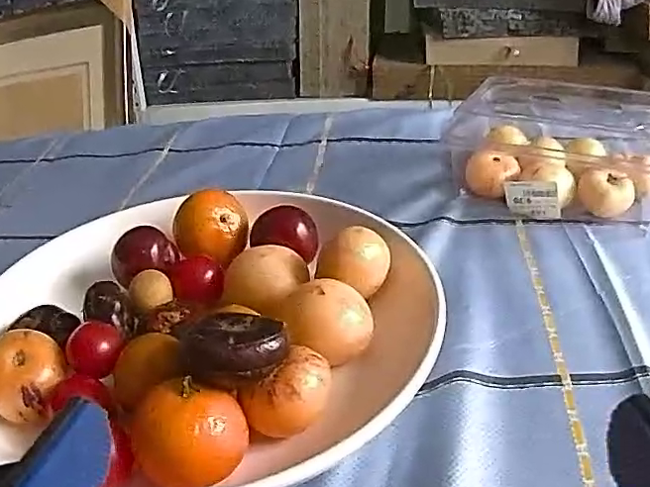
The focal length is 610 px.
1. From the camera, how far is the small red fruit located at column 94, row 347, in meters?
0.253 meters
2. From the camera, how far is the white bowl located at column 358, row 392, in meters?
0.262 meters
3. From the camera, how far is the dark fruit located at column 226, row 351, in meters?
0.222 meters
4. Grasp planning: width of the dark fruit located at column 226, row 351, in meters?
0.042 meters
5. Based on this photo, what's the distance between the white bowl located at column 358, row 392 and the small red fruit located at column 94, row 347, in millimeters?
120 millimeters
